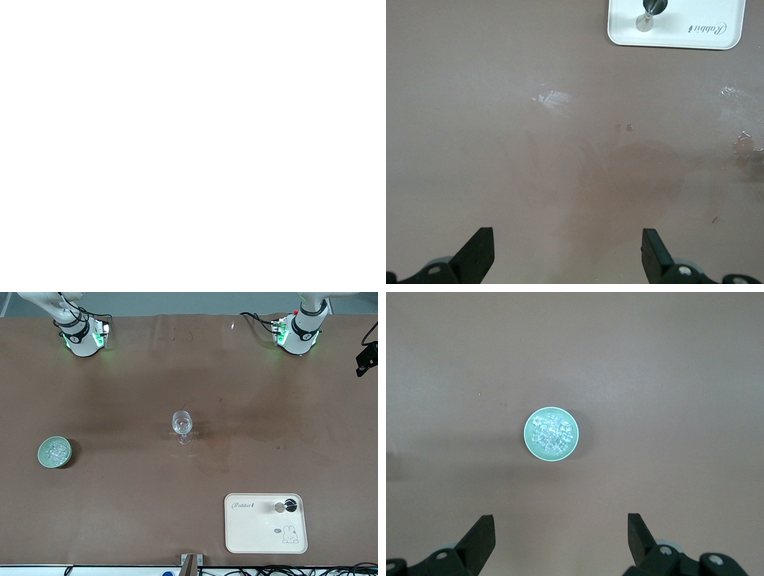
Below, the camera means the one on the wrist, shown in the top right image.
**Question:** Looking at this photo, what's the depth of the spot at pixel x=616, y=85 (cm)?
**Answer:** ~61 centimeters

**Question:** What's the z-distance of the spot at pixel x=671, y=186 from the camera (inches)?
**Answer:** ~25 inches

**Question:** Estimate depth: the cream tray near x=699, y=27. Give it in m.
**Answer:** ~0.58 meters

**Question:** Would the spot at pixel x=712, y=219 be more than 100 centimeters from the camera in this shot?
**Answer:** no

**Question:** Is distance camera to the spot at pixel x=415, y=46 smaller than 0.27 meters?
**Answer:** no

